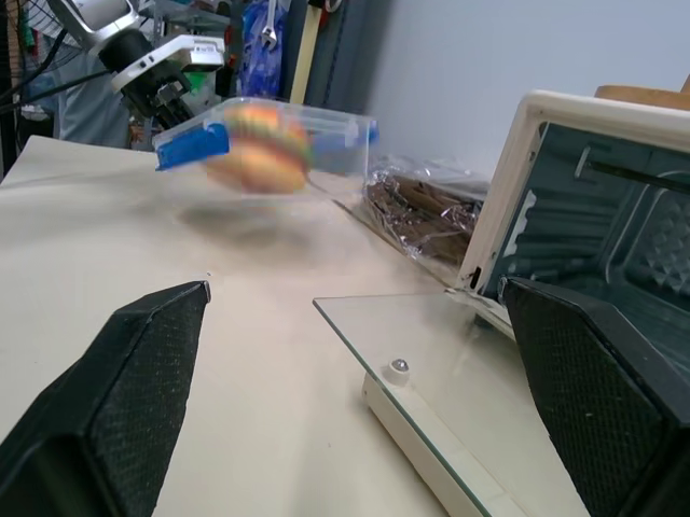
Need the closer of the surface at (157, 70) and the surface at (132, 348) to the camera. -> That would be the surface at (132, 348).
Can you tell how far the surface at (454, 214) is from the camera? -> Looks like 18.5 inches.
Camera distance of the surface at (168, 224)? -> Approximately 17.2 inches.
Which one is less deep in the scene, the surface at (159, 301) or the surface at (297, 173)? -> The surface at (159, 301) is closer.
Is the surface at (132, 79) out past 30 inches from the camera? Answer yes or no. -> No.
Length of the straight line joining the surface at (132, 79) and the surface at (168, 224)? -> Straight line: 5.5 inches.
